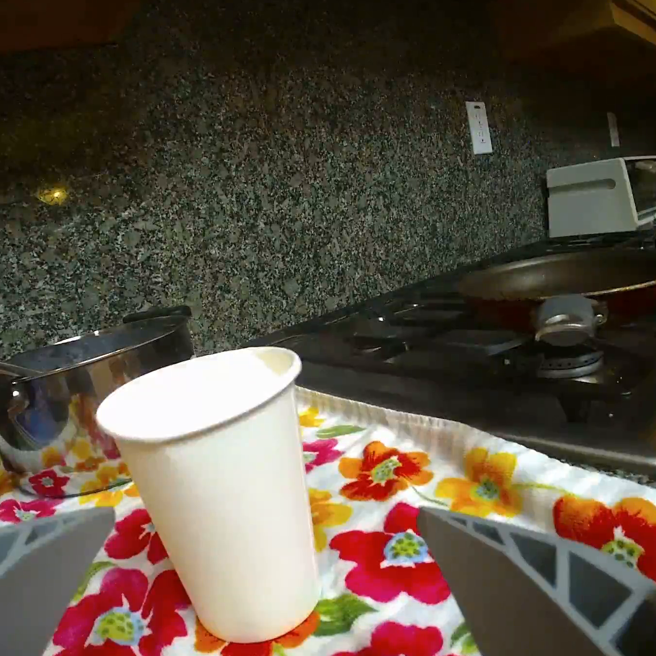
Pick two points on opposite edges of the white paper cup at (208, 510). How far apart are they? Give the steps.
True span ≈ 12.2 cm
Edge pixels: (196, 357), (219, 637)
Span in the image = √((219 - 196)² + (637 - 357)²) = 281 px
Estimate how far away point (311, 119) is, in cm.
73.4
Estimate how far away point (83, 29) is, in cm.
50.9
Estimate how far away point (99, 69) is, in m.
0.558
